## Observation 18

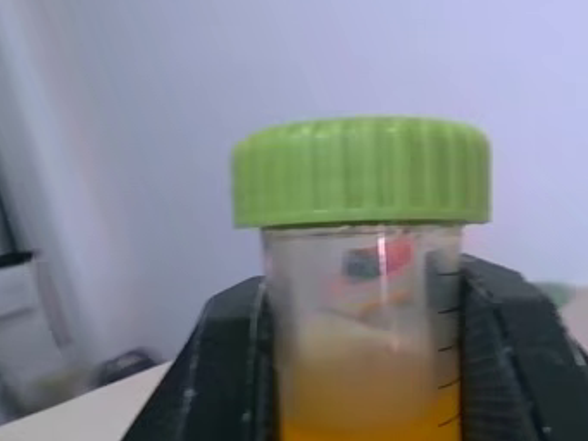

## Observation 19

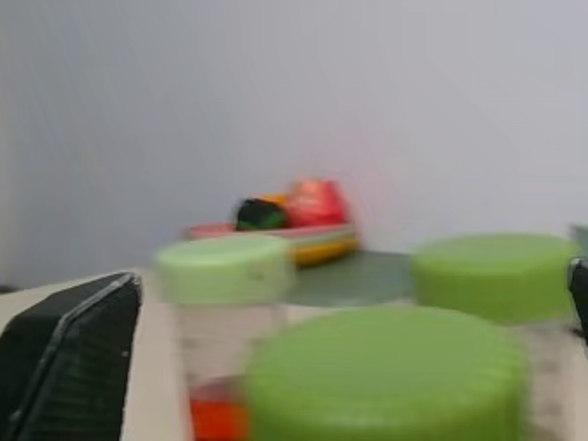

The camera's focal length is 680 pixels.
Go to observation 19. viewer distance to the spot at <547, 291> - 11.5 cm
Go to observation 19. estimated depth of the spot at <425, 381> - 7.3 cm
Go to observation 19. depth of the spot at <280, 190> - 85.1 cm
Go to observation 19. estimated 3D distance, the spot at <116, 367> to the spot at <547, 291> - 7.2 cm
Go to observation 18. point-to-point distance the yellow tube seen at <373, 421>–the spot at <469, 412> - 1.3 cm
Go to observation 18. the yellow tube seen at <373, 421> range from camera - 7.9 cm
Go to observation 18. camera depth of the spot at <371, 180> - 7.6 cm
